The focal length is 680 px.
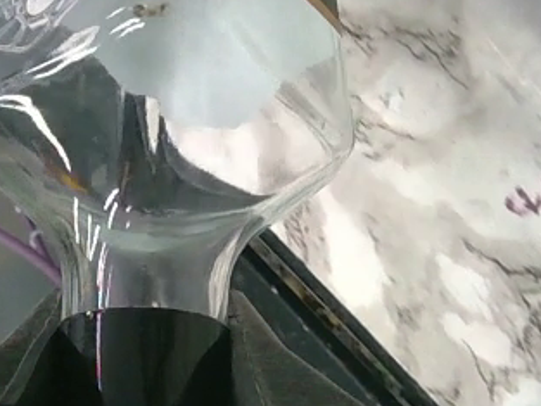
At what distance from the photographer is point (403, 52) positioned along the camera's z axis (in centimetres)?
24.8

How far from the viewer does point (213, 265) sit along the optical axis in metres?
0.12

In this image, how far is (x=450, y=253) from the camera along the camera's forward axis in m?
0.25

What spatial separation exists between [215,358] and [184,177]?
3.2cm

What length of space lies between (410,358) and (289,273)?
0.228 ft

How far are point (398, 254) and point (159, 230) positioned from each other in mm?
162

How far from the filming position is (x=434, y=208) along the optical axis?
0.25 m

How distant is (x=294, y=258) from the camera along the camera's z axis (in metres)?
0.31

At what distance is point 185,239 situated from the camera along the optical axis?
4.67 inches

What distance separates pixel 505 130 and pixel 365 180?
0.06 meters

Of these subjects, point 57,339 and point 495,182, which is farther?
point 495,182

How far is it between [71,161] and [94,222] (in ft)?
0.04

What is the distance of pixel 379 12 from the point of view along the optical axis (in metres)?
0.25

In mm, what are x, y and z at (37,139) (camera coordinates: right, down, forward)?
(-40, -11, 114)

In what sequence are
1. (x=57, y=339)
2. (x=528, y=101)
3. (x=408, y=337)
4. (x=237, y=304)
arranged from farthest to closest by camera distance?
1. (x=408, y=337)
2. (x=528, y=101)
3. (x=237, y=304)
4. (x=57, y=339)

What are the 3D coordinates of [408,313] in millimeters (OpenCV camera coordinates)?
(52, 42, 265)

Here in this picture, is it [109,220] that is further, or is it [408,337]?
[408,337]

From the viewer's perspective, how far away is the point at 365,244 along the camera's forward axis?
277mm

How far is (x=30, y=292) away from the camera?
0.59m

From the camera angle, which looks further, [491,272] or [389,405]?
[389,405]

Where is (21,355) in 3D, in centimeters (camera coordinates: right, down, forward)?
(-3.8, 2.4, 10.0)

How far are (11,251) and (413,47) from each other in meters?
0.48

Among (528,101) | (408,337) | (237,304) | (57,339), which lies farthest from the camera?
(408,337)
